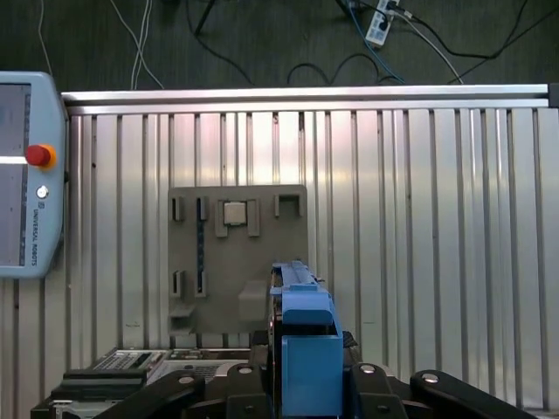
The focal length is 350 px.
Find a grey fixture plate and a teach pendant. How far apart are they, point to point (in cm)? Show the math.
Grey fixture plate: pixel (237, 263), depth ≈ 51.4 cm
Teach pendant: pixel (26, 175), depth ≈ 49.2 cm
Offset across the image ≈ 32.7 cm
Depth offset = 51.4 − 49.2 = 2.2 cm
Distance = √(offset across the image² + depth offset²) = √(32.7² + 2.2²) = 32.8 cm
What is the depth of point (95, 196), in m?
0.529
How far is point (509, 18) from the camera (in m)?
1.394
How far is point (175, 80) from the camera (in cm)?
139.2
